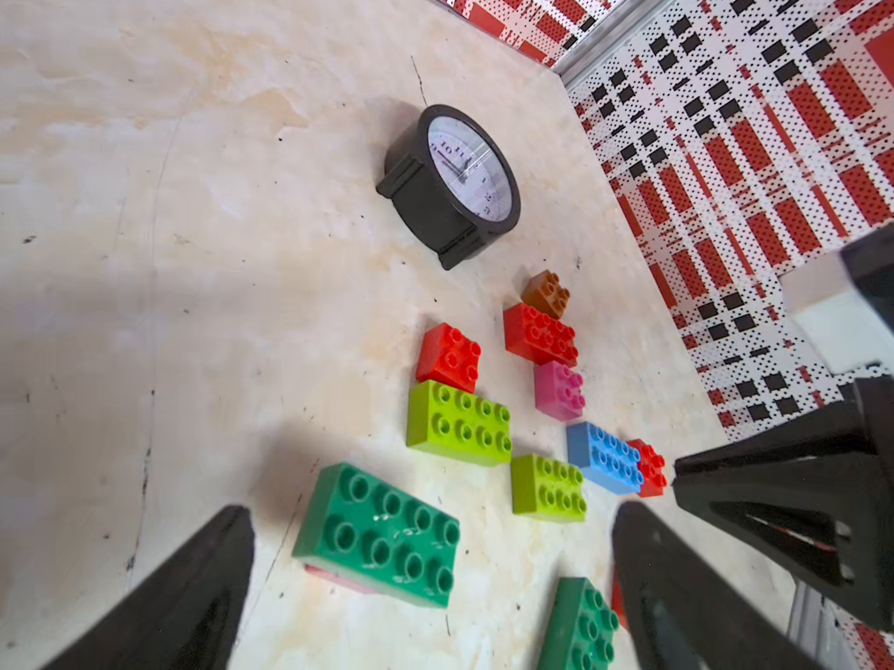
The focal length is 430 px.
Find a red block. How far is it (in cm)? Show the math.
Position in the image: (447, 364)
Endpoints: (421, 350), (478, 362)
Apparent size = sqrt((478 - 421)^2 + (362 - 350)^2) = 58 px
True size: about 3.6 cm
Distance from the camera = focal length * true size / apparent size = 430 * 3.6 / 58 = 26.7 cm
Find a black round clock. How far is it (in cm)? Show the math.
Position in the image: (439, 204)
Endpoints: (406, 131), (497, 237)
Apparent size = sqrt((497 - 406)^2 + (237 - 131)^2) = 140 px
True size: about 9.3 cm
Distance from the camera = focal length * true size / apparent size = 430 * 9.3 / 140 = 28.6 cm
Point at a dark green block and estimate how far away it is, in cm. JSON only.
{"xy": [379, 537], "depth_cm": 16.2}
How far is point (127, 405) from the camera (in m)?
0.163
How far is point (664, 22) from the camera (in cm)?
64.9
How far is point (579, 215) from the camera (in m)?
0.517
